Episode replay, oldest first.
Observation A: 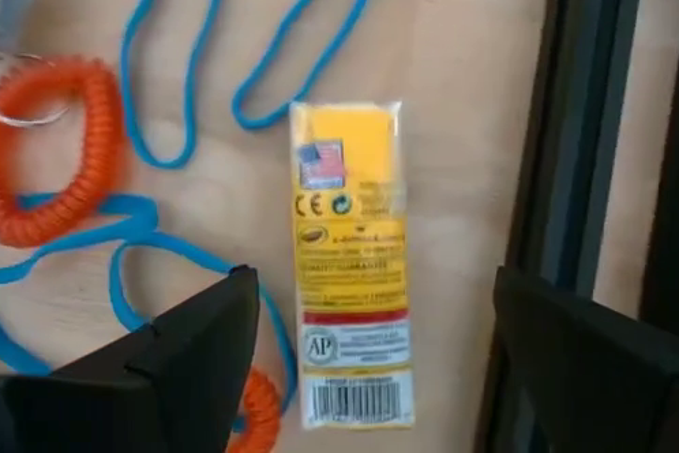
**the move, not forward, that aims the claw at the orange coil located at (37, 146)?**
100 millimeters to the left, 27 millimeters up

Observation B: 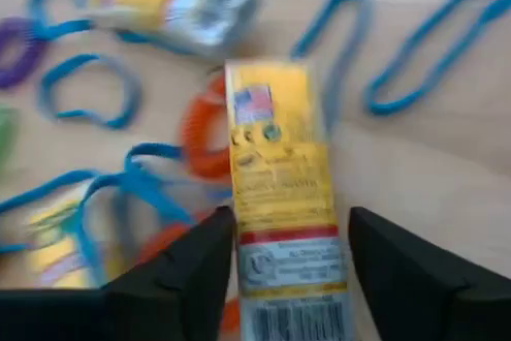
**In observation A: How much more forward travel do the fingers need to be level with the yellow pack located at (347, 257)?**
15 millimeters

